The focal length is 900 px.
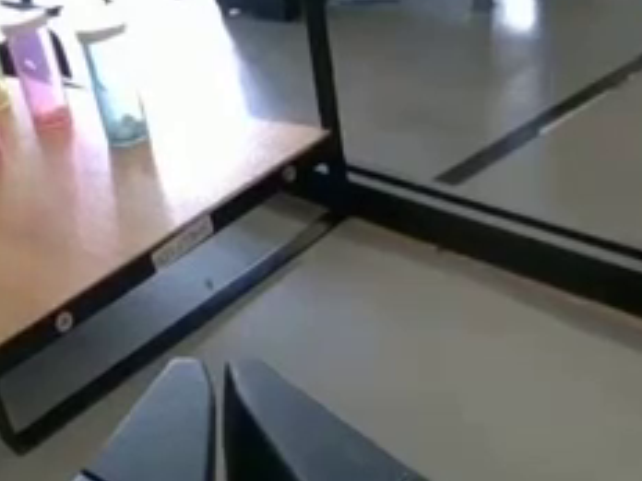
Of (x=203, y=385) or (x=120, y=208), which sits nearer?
(x=203, y=385)

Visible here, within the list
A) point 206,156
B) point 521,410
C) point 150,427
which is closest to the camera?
point 150,427

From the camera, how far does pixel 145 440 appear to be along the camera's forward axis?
8.0cm

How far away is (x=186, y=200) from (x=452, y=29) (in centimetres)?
288.0

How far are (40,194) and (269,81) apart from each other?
2447mm

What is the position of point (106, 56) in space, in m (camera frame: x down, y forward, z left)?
(-0.091, 0.433, 0.105)

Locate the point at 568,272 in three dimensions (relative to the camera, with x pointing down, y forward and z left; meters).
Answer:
(0.012, 0.371, -0.093)

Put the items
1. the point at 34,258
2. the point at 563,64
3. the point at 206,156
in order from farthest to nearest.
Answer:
the point at 563,64, the point at 206,156, the point at 34,258

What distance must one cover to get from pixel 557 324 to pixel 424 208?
0.274 feet

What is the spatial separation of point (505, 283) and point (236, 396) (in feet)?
0.992

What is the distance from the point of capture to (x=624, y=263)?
35.5 cm

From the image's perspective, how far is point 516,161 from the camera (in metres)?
2.269

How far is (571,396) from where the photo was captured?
0.322 meters

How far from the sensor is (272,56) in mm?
3028

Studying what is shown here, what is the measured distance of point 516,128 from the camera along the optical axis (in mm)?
2432

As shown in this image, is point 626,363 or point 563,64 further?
point 563,64

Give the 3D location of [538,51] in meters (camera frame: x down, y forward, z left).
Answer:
(-0.564, 2.855, -0.626)

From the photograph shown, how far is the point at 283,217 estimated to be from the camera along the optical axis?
1.484ft

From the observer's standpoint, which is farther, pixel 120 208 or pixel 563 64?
pixel 563 64

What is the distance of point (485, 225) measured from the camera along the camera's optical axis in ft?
1.289

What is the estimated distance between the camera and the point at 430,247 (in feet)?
1.360

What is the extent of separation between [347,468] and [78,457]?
0.876 ft

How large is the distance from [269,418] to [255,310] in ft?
0.991
